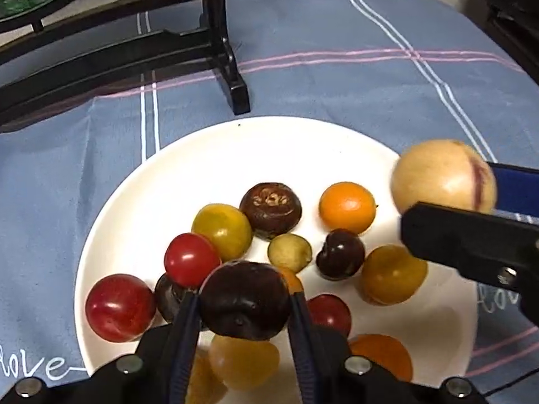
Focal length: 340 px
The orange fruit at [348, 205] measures 3.8 centimeters across.
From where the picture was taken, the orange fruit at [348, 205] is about 20.9 centimeters away.
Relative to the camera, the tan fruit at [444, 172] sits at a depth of 8.9 centimeters.
